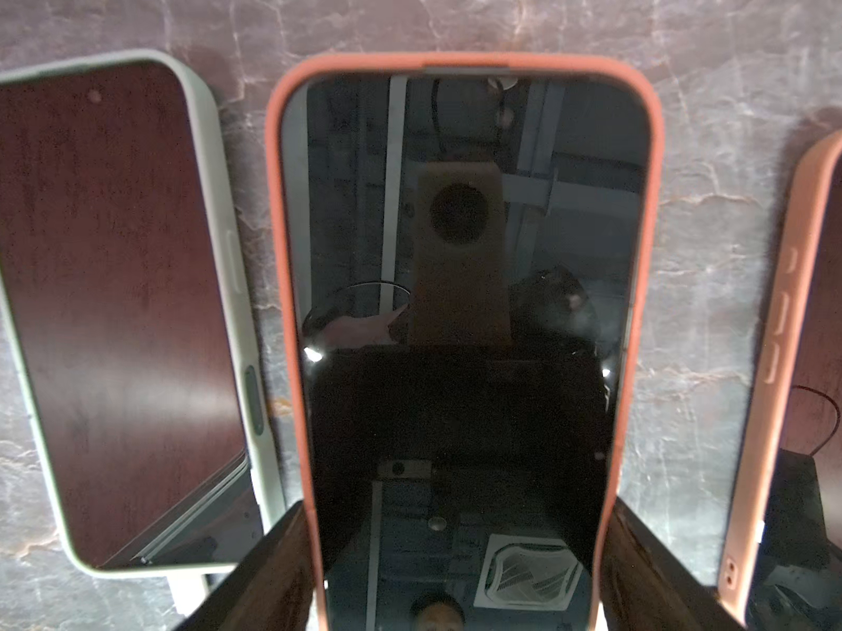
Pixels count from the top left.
**Question:** Work out how the tool tip must move in its own frame to touch the pale-cased phone seen at (108, 306).
(A) 11 cm right, 4 cm down, 4 cm forward
(B) 11 cm left, 4 cm up, 4 cm forward
(C) 11 cm left, 4 cm down, 4 cm forward
(D) 11 cm right, 4 cm up, 4 cm forward
**Answer:** (B) 11 cm left, 4 cm up, 4 cm forward

